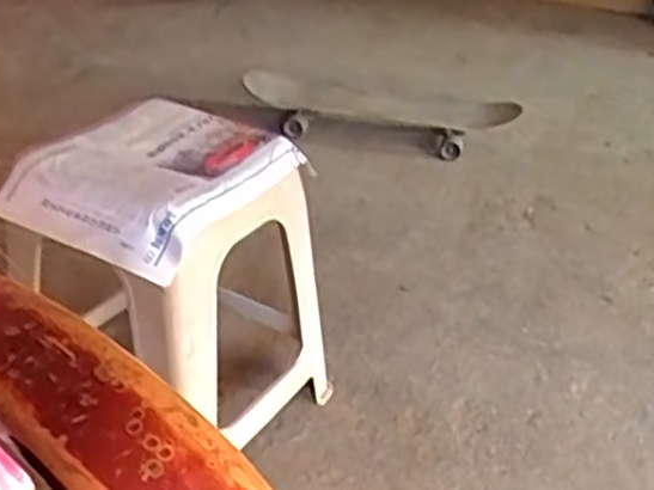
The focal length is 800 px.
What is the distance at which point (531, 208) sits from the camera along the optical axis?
1810 mm

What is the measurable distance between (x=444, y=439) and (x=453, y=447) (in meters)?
0.026

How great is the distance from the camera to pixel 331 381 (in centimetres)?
133.7

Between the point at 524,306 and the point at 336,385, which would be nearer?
the point at 336,385

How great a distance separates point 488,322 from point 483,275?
0.274 meters

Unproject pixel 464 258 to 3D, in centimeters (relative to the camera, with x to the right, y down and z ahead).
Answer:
(30.9, 3.1, 178.1)

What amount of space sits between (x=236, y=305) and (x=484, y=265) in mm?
644

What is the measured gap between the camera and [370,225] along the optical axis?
1800 millimetres

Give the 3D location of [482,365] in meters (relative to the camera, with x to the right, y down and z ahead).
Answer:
(0.276, 0.213, 1.408)

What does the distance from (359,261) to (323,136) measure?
0.614 meters

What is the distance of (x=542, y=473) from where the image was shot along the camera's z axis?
117.9 cm

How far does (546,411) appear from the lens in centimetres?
129.2

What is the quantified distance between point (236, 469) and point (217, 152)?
63.5cm

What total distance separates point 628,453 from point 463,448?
24.8 cm

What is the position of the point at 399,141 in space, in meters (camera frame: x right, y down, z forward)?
(0.188, -0.267, 2.052)

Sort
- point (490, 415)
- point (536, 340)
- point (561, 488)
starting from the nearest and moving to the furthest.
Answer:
1. point (561, 488)
2. point (490, 415)
3. point (536, 340)

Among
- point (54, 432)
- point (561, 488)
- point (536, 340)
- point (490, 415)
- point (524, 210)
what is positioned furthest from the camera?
point (524, 210)

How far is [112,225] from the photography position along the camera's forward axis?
90.2 cm

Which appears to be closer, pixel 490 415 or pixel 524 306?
pixel 490 415

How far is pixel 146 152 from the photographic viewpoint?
104.7 centimetres

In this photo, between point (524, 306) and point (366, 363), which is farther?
point (524, 306)

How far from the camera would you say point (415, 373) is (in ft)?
4.561

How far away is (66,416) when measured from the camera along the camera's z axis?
0.468 meters
